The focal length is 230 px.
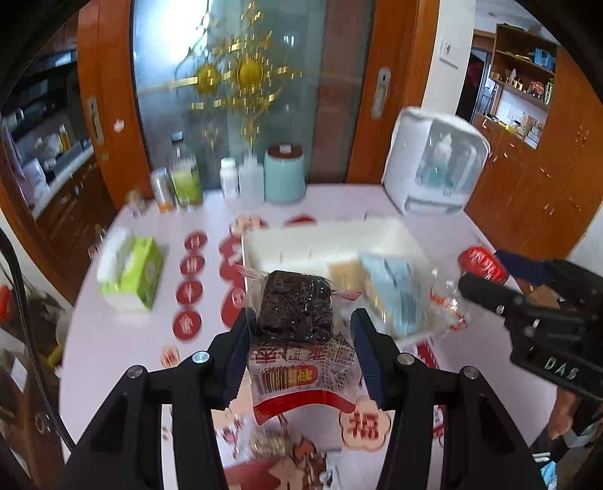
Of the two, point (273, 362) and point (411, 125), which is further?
point (411, 125)

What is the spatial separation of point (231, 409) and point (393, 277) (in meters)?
0.32

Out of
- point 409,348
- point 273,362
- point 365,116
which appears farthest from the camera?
point 365,116

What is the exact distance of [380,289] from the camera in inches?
13.04

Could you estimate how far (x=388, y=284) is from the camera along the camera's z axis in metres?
0.33

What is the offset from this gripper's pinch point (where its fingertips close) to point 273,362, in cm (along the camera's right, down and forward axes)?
(-1.3, 1.6, -2.9)

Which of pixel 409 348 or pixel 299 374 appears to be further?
pixel 409 348

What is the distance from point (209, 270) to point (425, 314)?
40.7 centimetres

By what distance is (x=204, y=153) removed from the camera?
0.57 metres

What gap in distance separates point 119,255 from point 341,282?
1.345 feet

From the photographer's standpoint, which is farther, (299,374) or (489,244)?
(489,244)

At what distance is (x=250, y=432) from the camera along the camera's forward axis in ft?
0.83

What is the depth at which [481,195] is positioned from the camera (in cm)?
160.4

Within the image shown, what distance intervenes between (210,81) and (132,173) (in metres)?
0.34

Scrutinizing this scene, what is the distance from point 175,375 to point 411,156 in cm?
60.6

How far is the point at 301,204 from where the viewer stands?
0.60 metres

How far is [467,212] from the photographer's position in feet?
5.98

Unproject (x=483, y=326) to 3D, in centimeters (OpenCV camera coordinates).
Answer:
(41.0, 15.8, 38.0)

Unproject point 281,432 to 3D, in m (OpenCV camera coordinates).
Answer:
(-0.026, 0.250, 0.256)

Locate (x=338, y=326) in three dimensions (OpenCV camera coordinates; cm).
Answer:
(2.0, 3.6, 11.4)

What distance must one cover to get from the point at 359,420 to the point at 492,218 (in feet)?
6.96

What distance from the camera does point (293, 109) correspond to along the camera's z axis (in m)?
0.53

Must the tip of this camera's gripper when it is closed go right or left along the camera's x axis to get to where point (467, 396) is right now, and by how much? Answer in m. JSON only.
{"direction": "right", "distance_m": 0.053}

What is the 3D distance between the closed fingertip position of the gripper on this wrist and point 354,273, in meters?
0.31

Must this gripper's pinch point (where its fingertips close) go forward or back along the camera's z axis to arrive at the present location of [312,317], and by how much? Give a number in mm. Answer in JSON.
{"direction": "back", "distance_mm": 18}

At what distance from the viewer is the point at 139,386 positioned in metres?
0.05

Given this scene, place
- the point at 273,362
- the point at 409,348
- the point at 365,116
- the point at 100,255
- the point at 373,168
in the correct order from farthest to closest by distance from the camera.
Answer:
the point at 373,168 → the point at 365,116 → the point at 100,255 → the point at 409,348 → the point at 273,362
